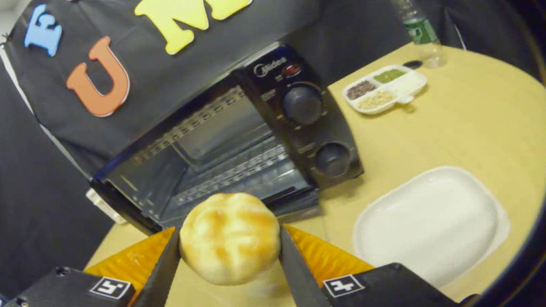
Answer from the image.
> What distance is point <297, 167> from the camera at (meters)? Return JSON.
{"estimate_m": 0.258}
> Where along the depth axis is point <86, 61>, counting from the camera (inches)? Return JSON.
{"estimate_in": 21.8}
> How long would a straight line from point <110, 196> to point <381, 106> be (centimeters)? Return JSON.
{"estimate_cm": 50.1}
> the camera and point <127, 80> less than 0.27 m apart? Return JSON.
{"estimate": false}
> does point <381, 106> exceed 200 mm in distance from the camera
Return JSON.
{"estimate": true}
